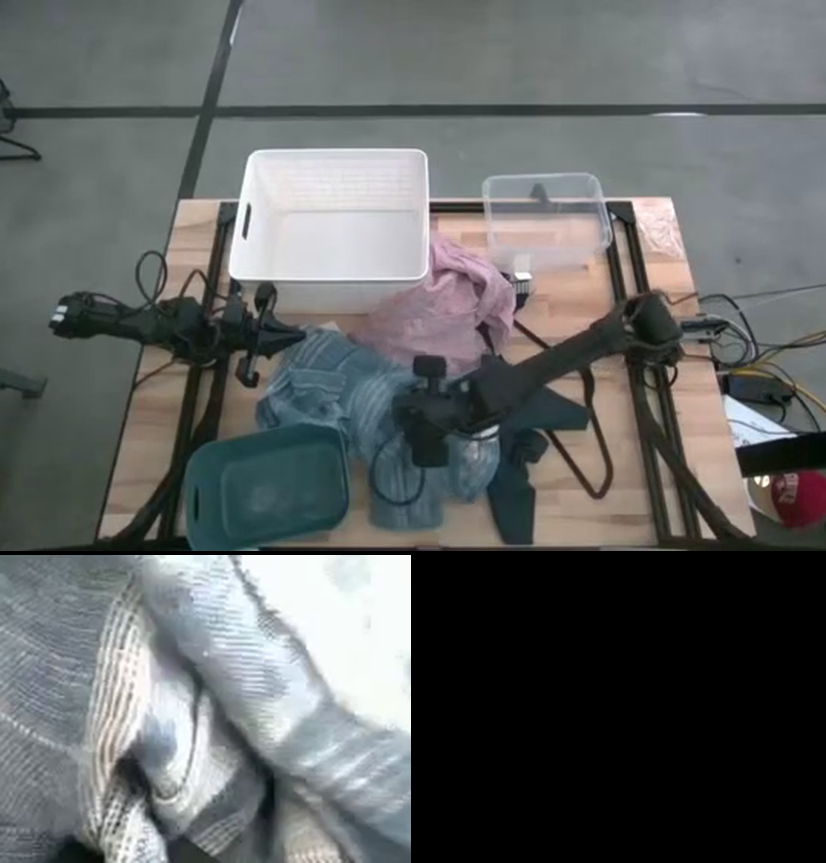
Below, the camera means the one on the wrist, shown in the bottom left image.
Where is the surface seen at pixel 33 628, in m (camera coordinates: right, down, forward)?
(-0.027, -0.013, 0.100)

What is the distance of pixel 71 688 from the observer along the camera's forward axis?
94 millimetres

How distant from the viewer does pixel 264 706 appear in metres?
0.10

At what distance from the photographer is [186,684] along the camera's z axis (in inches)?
3.95

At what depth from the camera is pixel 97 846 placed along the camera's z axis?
89mm

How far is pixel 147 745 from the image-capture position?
0.09 metres

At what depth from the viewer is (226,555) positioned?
0.318ft

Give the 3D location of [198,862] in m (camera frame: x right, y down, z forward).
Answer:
(-0.001, 0.021, 0.089)

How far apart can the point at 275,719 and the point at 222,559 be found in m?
0.03

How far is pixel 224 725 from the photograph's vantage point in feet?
0.34

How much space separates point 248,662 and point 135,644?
0.67 inches

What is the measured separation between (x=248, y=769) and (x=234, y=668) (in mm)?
18

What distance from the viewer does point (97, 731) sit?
0.09m

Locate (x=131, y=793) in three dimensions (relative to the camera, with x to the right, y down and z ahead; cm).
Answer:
(-1.1, 1.2, 9.5)

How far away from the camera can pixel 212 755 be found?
0.10 meters
